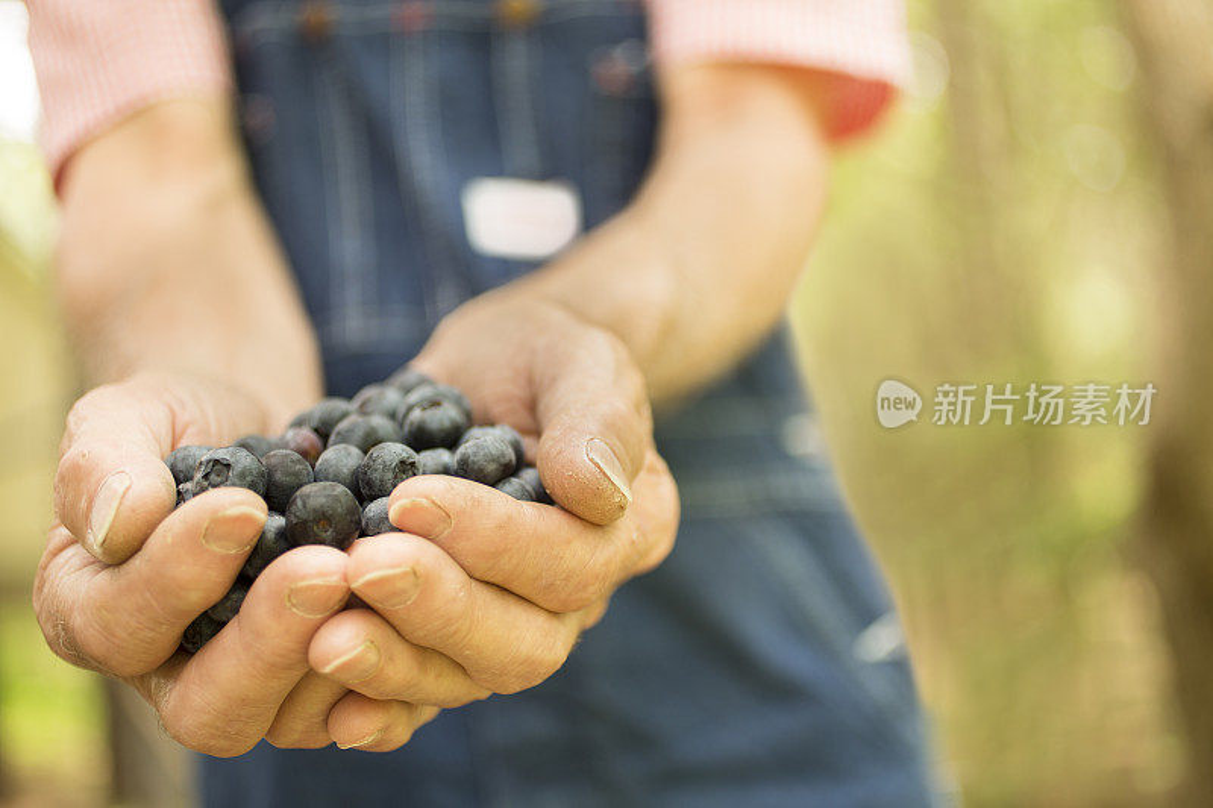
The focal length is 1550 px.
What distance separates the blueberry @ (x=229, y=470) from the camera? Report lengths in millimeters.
Roughly 398 millimeters
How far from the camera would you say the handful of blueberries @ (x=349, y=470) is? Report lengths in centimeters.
Roughly 41.2 centimeters
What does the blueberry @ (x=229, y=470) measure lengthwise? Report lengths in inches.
Roughly 0.7 inches
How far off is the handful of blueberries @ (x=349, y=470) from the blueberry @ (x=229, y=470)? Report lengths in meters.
Roughly 0.031 meters
